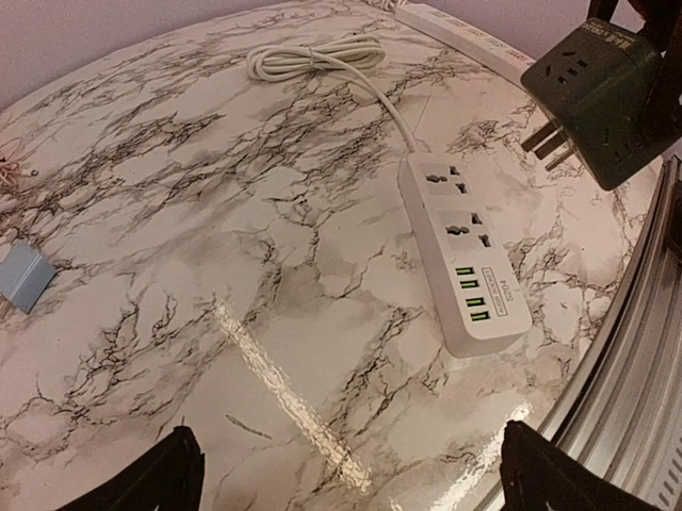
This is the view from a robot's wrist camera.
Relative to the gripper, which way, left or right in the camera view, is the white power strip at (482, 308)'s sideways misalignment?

Right

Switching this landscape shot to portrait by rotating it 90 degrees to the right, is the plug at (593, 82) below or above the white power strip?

Below

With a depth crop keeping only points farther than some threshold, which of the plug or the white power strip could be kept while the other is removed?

The white power strip

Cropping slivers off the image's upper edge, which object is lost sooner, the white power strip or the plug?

The plug

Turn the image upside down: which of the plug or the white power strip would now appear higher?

The white power strip

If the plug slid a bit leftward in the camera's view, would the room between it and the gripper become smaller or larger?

Smaller

